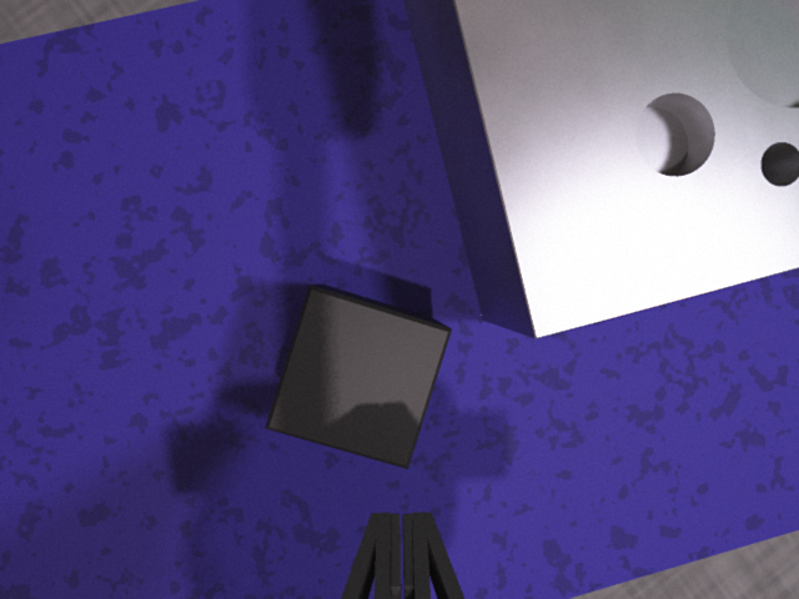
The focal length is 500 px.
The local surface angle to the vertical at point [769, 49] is 90°.
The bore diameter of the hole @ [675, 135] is 2.6cm.
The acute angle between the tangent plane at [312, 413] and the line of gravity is 90°.
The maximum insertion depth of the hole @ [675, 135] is 1.3cm.
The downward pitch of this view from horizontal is 86°.
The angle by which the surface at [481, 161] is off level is 90°.
